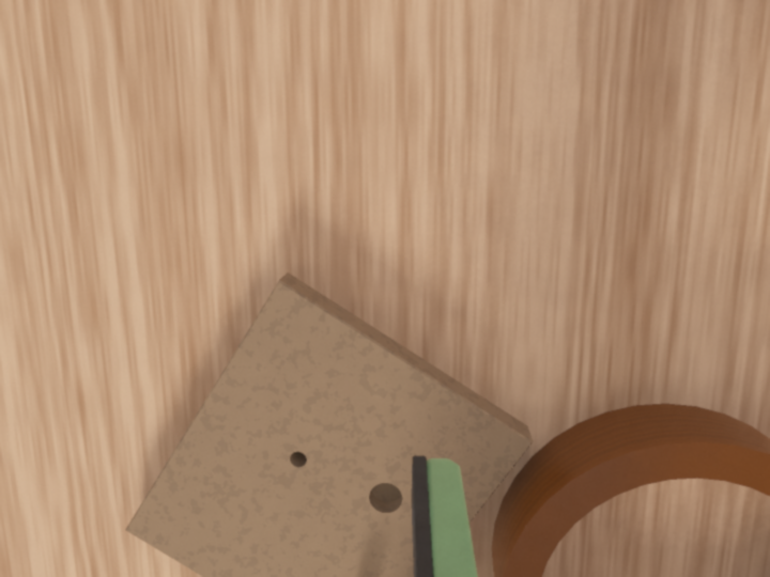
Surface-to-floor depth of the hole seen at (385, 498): 6mm
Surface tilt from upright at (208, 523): 90 degrees
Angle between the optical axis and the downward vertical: 13 degrees
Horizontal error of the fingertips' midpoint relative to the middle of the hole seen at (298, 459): 43mm
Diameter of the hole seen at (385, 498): 10mm
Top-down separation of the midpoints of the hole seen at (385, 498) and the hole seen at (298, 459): 27mm
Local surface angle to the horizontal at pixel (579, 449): 90 degrees
